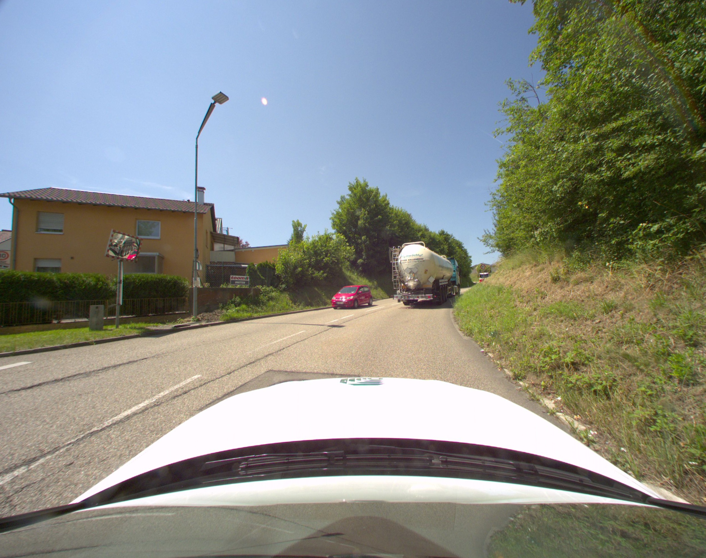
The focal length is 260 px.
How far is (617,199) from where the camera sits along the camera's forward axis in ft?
16.2

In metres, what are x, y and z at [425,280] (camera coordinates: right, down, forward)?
(3.88, 0.15, 15.27)

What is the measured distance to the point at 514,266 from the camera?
38.1 feet

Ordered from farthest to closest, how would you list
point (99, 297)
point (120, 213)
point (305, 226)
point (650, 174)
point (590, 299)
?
1. point (305, 226)
2. point (120, 213)
3. point (99, 297)
4. point (590, 299)
5. point (650, 174)

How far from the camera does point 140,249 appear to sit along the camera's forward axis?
9.53 m

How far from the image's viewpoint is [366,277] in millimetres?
31473

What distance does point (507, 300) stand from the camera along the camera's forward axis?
25.5 ft

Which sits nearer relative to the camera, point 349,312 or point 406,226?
point 349,312

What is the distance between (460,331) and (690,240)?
5077 mm

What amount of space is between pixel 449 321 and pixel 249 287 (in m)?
11.8

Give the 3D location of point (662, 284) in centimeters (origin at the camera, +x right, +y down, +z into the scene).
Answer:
(413, 9, 358)

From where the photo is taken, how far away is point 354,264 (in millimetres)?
32362

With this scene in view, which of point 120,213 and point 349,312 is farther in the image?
point 120,213

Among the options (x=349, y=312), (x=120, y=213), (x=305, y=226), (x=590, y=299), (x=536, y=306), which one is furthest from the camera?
(x=305, y=226)

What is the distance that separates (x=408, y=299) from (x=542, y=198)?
952cm

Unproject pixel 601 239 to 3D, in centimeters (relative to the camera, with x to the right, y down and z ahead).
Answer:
(521, -79, 565)

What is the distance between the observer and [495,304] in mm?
8274

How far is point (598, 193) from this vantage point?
5.26 m

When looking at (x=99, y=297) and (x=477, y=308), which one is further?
(x=99, y=297)

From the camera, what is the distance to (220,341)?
766 centimetres

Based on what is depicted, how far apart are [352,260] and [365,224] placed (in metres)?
4.51

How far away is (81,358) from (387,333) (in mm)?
7625

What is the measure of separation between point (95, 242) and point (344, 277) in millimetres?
18356
